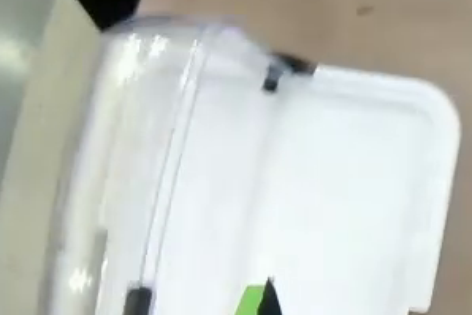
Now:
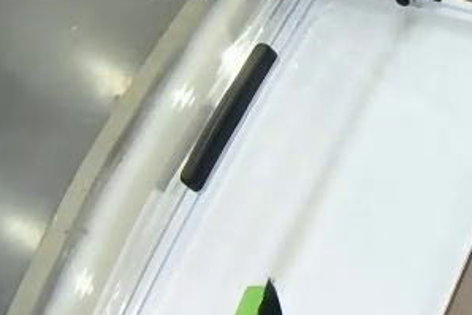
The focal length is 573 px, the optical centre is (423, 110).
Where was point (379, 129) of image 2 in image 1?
[276, 236]
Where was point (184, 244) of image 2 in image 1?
out of view
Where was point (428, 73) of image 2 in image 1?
[314, 162]
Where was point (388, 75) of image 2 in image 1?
[272, 170]
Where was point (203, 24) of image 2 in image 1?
[60, 226]
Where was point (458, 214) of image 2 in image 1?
out of view
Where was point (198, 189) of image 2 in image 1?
out of view
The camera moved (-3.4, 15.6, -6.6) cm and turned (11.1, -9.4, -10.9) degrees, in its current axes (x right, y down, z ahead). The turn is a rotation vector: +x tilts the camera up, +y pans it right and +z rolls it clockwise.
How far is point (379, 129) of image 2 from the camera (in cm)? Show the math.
In image 1: (276, 236)
Lens distortion: too large to triangulate
Depth ≈ 50.9 cm
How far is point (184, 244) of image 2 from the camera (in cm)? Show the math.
In image 1: out of view, so can't triangulate
Depth ≈ 48.7 cm
